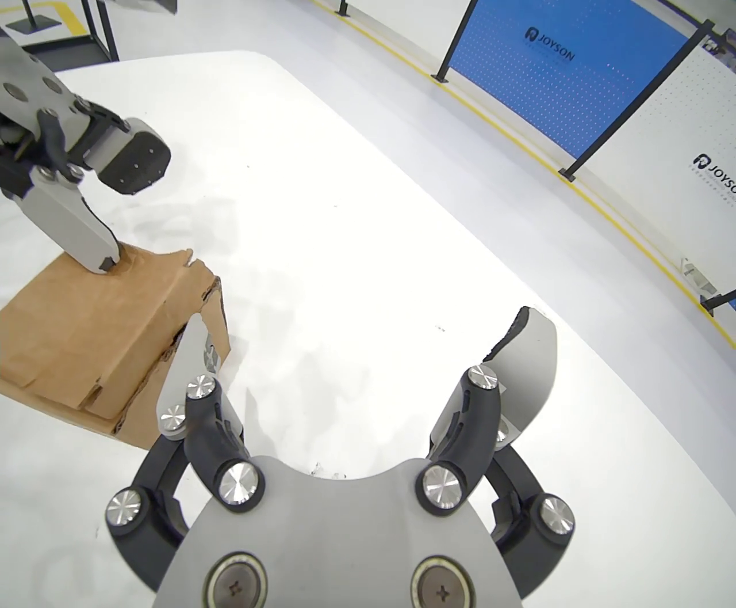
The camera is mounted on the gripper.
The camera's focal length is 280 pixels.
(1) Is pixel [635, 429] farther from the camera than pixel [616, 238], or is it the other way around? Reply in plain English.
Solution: Pixel [616, 238] is farther.
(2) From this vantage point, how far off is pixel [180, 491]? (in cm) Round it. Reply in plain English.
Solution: Close to 17 centimeters.
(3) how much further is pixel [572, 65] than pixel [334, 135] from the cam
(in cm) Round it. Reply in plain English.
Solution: 126 centimeters.
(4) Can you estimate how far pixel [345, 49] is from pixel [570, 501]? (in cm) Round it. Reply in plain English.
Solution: The distance is about 305 centimeters.
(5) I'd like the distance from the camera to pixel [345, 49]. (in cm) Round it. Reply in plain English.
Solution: It's roughly 220 centimeters from the lens.
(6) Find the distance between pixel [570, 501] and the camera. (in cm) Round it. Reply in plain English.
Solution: Estimated at 22 centimeters.
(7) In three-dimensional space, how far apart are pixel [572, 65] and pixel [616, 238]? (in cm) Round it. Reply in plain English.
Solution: I get 121 centimeters.
